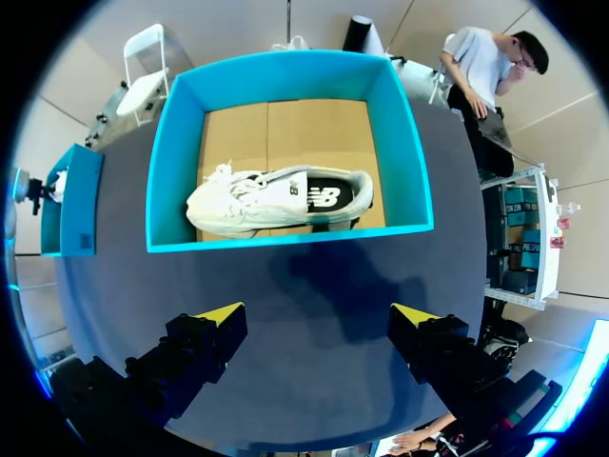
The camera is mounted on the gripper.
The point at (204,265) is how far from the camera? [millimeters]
329

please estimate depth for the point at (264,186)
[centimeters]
24.7

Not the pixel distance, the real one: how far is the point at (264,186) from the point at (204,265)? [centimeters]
20.4

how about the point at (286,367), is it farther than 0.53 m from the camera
no

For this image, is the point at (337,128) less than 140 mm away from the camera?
no

